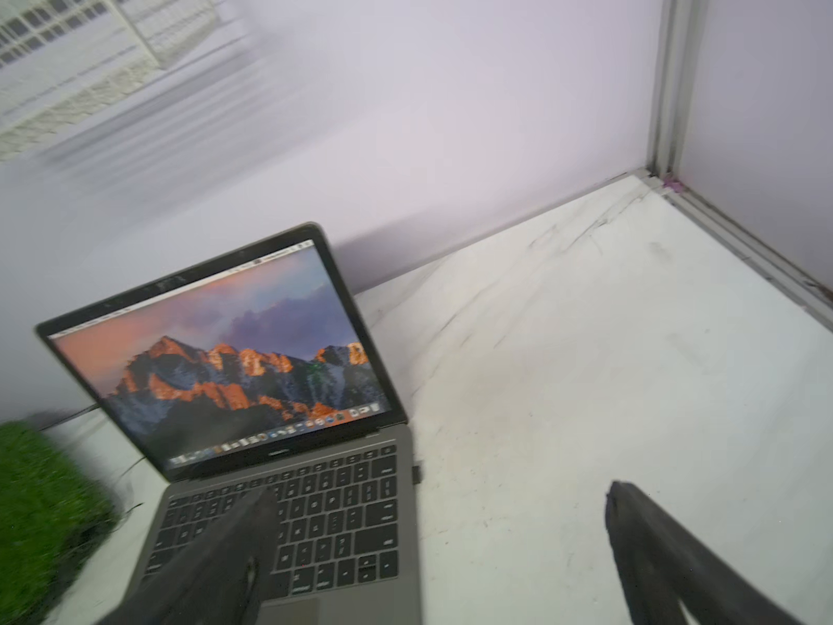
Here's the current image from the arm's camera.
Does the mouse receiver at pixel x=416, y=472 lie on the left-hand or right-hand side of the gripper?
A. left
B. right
A
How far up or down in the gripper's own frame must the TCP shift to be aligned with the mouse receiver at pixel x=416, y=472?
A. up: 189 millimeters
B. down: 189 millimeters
B
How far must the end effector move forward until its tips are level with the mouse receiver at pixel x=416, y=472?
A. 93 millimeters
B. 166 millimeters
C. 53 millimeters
B
